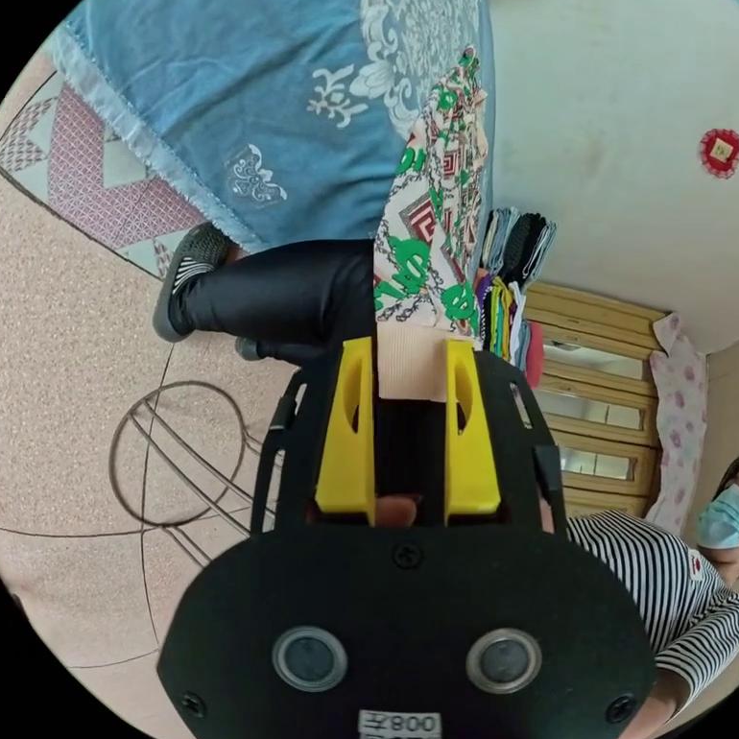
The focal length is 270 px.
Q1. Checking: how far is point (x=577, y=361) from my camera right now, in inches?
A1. ~57.0 inches

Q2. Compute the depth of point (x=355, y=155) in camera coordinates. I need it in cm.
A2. ~18.1 centimeters

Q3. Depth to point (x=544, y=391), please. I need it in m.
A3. ~1.491 meters

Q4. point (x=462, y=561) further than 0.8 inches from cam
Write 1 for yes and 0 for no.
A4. 1

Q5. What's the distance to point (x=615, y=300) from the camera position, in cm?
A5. ~136.5 centimeters

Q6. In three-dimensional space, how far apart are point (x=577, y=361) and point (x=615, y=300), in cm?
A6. ~59.0 centimeters

